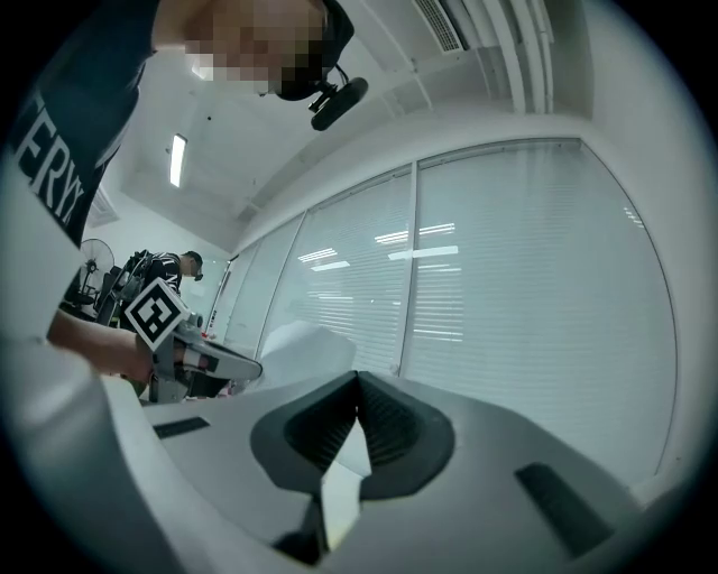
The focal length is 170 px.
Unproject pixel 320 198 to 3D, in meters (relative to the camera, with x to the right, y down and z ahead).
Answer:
(-0.350, -0.756, 1.366)

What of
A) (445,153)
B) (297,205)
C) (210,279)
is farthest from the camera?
(210,279)

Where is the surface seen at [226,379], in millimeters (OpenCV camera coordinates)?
(-188, 132, 183)

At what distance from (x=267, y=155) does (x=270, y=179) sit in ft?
1.67

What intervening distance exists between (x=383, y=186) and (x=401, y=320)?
854 millimetres

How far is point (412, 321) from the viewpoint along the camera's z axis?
0.60 m

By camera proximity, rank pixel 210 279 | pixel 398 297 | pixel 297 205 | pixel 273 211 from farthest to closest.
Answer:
pixel 210 279
pixel 273 211
pixel 297 205
pixel 398 297

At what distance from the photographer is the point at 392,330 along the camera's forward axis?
24.70 inches

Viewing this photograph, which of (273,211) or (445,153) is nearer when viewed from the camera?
(445,153)

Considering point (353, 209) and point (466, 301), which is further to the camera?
point (353, 209)

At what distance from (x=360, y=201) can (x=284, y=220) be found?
3.456ft

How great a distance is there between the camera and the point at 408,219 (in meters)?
0.78

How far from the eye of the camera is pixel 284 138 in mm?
1539

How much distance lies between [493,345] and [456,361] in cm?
12.4

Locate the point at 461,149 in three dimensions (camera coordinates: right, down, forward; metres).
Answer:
(0.573, -0.771, 0.723)

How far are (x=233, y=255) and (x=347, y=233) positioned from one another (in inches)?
117.78

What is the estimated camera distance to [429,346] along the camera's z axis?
535mm

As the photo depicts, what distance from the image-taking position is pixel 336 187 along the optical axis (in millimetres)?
1298

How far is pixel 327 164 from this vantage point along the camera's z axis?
170.1 cm

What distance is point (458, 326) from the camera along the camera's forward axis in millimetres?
505

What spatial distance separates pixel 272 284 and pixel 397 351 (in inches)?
45.93

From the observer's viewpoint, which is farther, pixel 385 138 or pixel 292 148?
pixel 292 148

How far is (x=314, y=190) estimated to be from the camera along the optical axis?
1.55 metres
